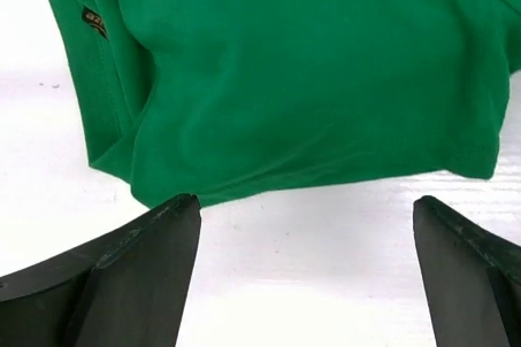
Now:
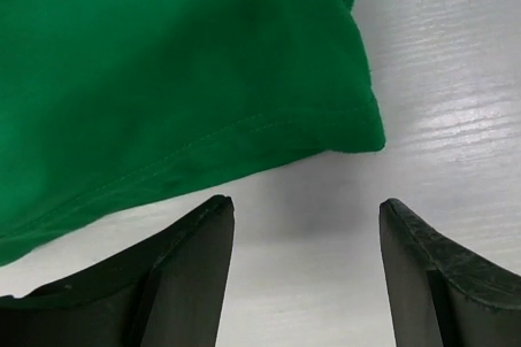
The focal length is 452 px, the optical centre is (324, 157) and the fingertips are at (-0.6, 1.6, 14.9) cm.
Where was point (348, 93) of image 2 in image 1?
[483, 136]
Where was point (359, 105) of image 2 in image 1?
[487, 145]
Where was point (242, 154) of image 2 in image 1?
[386, 162]
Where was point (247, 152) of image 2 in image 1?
[391, 161]
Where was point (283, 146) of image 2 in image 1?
[416, 162]
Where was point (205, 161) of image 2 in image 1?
[358, 162]
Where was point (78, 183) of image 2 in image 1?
[276, 163]
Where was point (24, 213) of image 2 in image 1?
[230, 177]
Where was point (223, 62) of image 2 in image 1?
[412, 98]
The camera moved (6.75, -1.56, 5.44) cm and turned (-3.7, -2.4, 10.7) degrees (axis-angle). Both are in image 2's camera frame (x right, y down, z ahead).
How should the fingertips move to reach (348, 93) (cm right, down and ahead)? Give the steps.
Same point in image 1: (483, 136)
Lens distortion: small
Without the rotation = (483, 136) rotated by (3.7, 2.4, -10.7) degrees = (496, 75)
Disparity in x = 496 - 348 = 148 px
Pixels from centre = 496 - 324 = 172 px
Depth = (focal length * move right - pixels from centre * move ahead) / disparity = (452 * 6.75 - 172 * 5.44) / 148 = (3051 - 935.68) / 148 = 2115.32 / 148 = 14.3 cm
Right of the camera = (x - centre x) * depth / focal length = (348 - 324) * 14.3 / 452 = 0.8 cm
Down from the camera = (y - centre y) * depth / focal length = (93 - 157) * 14.3 / 452 = -2.0 cm
From the fingertips = (right, down, depth) - fingertips = (0.8, -2.0, 14.3) - (-0.6, 1.6, 14.9) = (1.4, -3.6, -0.6) cm
Between the fingers? no
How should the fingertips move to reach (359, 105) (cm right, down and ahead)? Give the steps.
Same point in image 1: (487, 145)
Lens distortion: small
Without the rotation = (487, 145) rotated by (3.7, 2.4, -10.7) degrees = (502, 83)
Disparity in x = 502 - 359 = 143 px
Pixels from centre = 502 - 324 = 178 px
Depth = (focal length * move right - pixels from centre * move ahead) / disparity = (452 * 6.75 - 178 * 5.44) / 143 = (3051 - 968.32) / 143 = 2082.68 / 143 = 14.6 cm
Right of the camera = (x - centre x) * depth / focal length = (359 - 324) * 14.6 / 452 = 1.1 cm
Down from the camera = (y - centre y) * depth / focal length = (105 - 157) * 14.6 / 452 = -1.7 cm
From the fingertips = (right, down, depth) - fingertips = (1.1, -1.7, 14.6) - (-0.6, 1.6, 14.9) = (1.7, -3.3, -0.3) cm
Between the fingers? no
